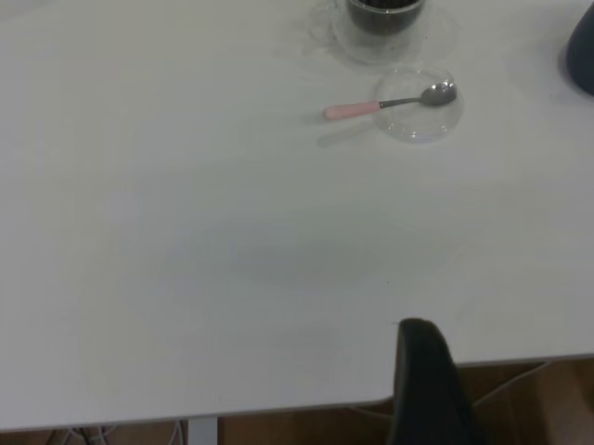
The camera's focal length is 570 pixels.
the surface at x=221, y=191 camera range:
53.2 cm
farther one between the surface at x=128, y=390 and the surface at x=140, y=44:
the surface at x=140, y=44
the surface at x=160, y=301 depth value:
48.7 cm
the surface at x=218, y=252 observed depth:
50.5 cm
